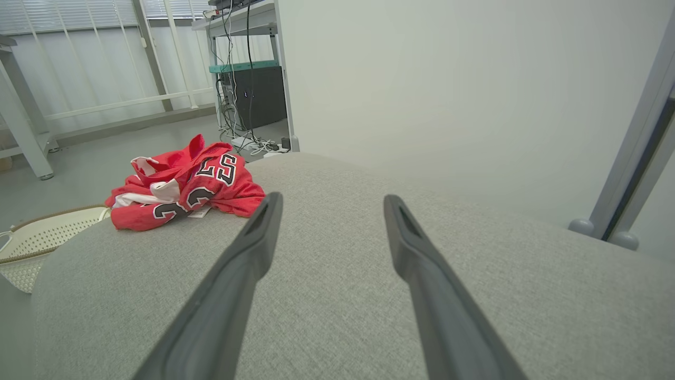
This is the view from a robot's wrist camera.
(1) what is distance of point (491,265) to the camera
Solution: about 246 mm
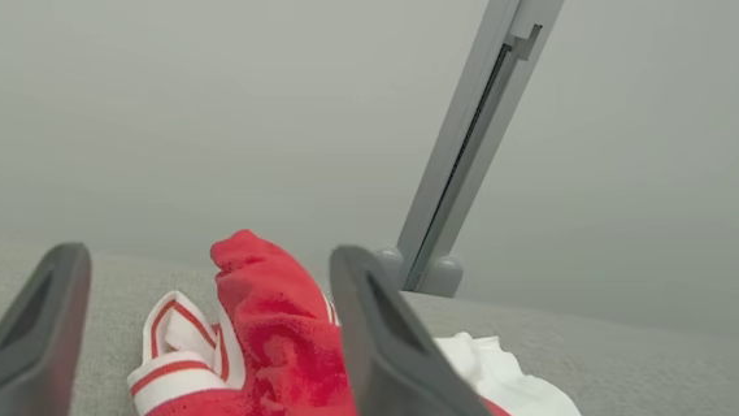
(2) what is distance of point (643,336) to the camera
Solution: about 477 mm
